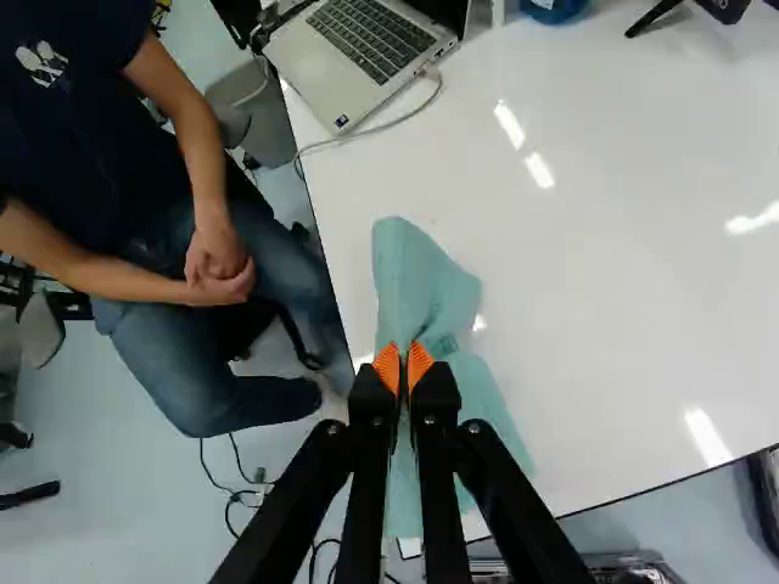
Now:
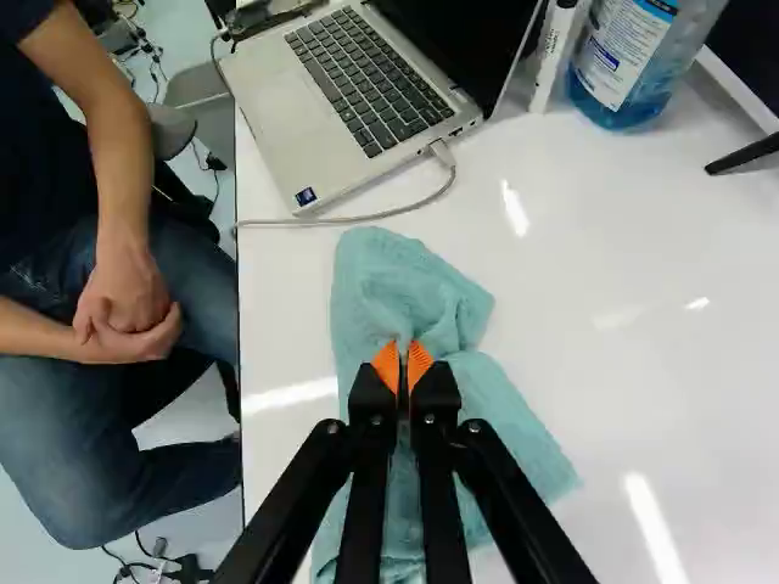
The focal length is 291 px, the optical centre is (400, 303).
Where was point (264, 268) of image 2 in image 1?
[322, 172]
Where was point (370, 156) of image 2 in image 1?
[381, 83]
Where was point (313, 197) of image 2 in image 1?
[346, 120]
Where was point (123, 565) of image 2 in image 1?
[232, 493]
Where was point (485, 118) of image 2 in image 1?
[459, 39]
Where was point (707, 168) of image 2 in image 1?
[627, 33]
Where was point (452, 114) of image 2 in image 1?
[435, 41]
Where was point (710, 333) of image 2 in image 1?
[626, 138]
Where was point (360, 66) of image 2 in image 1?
[365, 25]
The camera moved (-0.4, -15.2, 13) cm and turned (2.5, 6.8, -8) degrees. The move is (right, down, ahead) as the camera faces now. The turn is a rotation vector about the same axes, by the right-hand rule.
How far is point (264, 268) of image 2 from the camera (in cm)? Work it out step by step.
Same point in image 1: (322, 172)
Lens distortion: small
Without the rotation = (322, 172) rotated by (-2.5, -6.8, 8) degrees = (304, 171)
Shift in y = 171 − 268 = -97 px
Pixels from centre = 171 − 303 = -132 px
Depth = (focal length × move down − pixels from centre × move ahead) ÷ shift = (291 × (-15.2) − (-132) × 13) ÷ (-97) = (-4423.2 − (-1716)) ÷ (-97) = -2707.2 ÷ (-97) = 27.9 cm
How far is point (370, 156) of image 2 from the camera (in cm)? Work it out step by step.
Same point in image 1: (381, 83)
Lens distortion: small
Without the rotation = (381, 83) rotated by (-2.5, -6.8, 8) degrees = (377, 98)
Shift in y = 98 − 156 = -58 px
Pixels from centre = 98 − 303 = -205 px
Depth = (focal length × move down − pixels from centre × move ahead) ÷ shift = (291 × (-15.2) − (-205) × 13) ÷ (-58) = (-4423.2 − (-2665)) ÷ (-58) = -1758.2 ÷ (-58) = 30.3 cm
